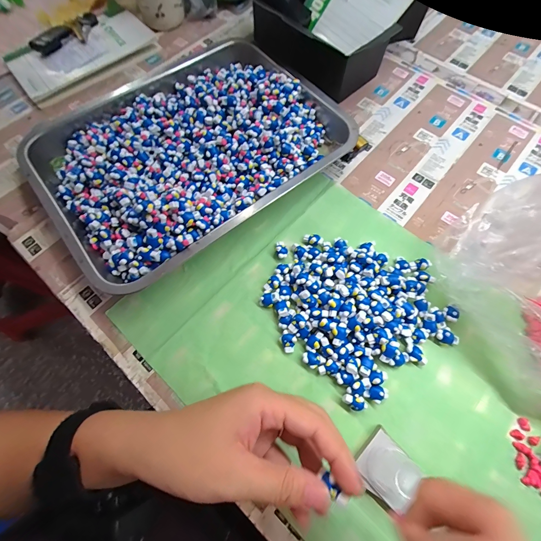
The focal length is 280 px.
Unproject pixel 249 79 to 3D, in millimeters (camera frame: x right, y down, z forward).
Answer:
(-27, -246, 358)

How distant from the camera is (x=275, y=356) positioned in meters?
0.28

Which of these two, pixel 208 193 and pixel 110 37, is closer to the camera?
pixel 208 193

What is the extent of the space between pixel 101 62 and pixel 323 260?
1.469 feet

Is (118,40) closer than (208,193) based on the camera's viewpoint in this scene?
No

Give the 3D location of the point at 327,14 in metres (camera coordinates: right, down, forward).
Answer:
(0.083, -0.372, 0.404)

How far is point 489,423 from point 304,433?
0.20 m

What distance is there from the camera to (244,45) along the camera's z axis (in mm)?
389

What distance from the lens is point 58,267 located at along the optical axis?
32.4cm

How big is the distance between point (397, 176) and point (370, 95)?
151mm

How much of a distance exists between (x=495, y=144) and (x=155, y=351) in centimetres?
50.5

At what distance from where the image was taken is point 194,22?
448 millimetres

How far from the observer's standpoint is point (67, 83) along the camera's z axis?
388mm

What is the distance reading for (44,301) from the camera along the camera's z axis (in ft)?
3.36

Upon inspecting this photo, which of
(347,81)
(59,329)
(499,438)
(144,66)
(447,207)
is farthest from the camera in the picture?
(59,329)

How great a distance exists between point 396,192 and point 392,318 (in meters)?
0.18

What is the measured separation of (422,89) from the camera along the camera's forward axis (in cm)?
42.3

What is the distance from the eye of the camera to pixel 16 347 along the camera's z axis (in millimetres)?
1108

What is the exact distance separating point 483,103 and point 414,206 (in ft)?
0.73

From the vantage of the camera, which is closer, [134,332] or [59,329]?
[134,332]

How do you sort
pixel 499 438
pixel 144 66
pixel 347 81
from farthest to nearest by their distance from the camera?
pixel 144 66, pixel 347 81, pixel 499 438

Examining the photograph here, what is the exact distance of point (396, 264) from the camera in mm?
305

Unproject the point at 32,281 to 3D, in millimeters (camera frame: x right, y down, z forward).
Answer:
(-711, 32, 832)
